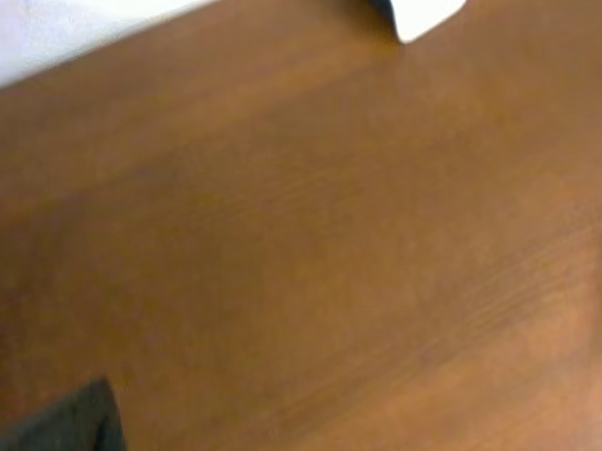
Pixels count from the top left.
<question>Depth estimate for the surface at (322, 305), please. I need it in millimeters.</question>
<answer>406 millimeters, roughly.</answer>
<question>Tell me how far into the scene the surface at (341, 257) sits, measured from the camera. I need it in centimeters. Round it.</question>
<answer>The camera is 42 centimeters from the surface at (341, 257).</answer>
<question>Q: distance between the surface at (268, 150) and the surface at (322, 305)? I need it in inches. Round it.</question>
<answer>My estimate is 6 inches.</answer>
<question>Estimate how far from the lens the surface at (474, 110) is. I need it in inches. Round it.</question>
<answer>Roughly 17 inches from the viewpoint.</answer>
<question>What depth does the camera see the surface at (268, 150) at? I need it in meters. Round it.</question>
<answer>It's about 0.46 meters away.</answer>
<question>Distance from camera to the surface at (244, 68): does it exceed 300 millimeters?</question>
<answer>yep</answer>
